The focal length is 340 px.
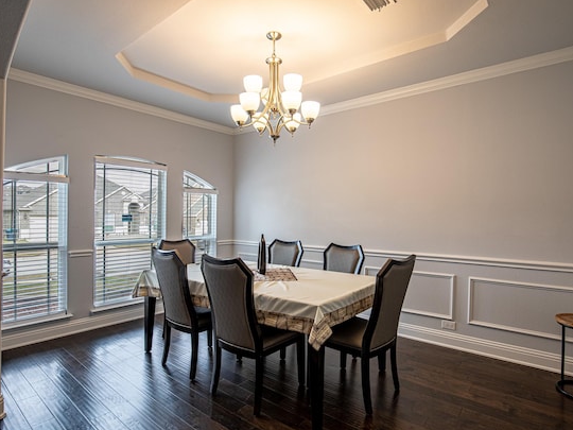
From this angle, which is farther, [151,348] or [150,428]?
[151,348]

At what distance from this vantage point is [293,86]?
2584 mm

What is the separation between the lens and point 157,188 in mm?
4673

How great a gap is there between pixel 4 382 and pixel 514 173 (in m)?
4.69

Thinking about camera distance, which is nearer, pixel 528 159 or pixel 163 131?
pixel 528 159

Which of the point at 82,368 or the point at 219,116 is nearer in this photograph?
the point at 82,368

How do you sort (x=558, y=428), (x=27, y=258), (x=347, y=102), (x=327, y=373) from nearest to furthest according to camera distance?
1. (x=558, y=428)
2. (x=327, y=373)
3. (x=27, y=258)
4. (x=347, y=102)

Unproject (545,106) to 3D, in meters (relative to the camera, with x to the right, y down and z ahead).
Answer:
(2.32, -0.97, 3.00)

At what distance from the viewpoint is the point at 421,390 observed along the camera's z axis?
2.59 meters

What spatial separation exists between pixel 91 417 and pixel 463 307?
10.9ft

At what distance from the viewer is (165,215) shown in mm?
4677

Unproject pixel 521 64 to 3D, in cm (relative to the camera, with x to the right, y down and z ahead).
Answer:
(215, -138, 307)

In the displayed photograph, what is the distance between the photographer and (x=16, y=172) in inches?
134

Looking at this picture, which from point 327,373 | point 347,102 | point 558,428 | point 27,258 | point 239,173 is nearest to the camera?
point 558,428

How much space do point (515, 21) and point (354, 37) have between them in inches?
46.2

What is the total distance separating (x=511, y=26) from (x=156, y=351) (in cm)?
412

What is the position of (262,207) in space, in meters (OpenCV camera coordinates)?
(-0.37, -0.12, 5.27)

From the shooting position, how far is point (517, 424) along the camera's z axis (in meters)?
2.16

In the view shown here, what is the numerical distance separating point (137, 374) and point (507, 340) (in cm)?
334

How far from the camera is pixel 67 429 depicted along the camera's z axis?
6.96 feet

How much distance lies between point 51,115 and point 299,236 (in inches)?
127

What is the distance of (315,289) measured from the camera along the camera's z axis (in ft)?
8.37

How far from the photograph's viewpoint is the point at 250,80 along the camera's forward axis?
2624mm
